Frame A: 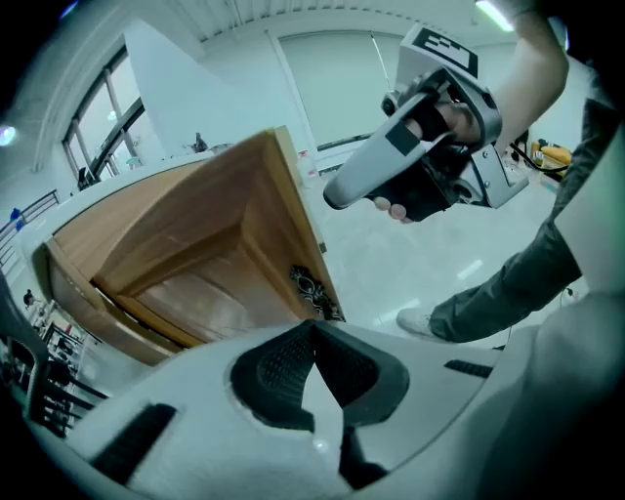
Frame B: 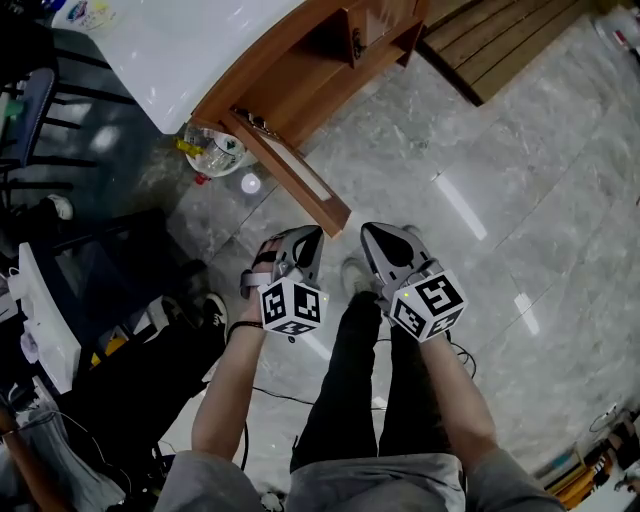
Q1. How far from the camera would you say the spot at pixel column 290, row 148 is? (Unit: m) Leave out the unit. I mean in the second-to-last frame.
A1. 2.09

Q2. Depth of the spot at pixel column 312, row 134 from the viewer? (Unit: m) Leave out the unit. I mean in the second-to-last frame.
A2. 2.07

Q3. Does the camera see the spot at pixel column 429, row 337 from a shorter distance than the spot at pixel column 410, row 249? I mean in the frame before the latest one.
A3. yes

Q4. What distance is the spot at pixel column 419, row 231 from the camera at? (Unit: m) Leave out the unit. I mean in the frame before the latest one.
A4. 0.86

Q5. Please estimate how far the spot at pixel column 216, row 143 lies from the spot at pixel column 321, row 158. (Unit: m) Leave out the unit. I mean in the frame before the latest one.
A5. 1.75

